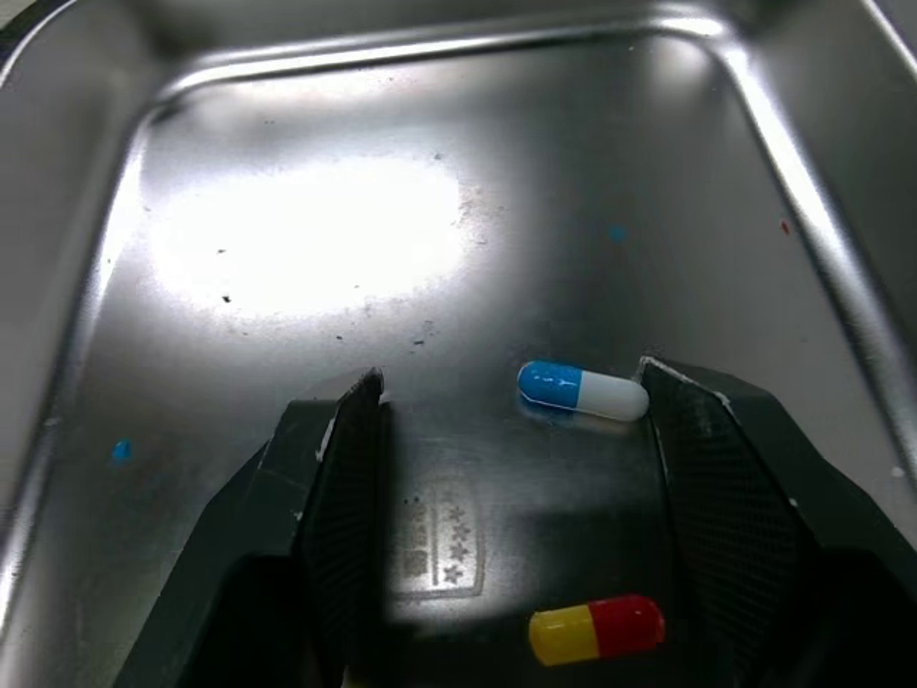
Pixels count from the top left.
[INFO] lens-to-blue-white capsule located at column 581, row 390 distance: 0.099m
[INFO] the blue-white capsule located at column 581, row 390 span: 0.023m
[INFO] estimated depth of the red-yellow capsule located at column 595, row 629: 0.081m
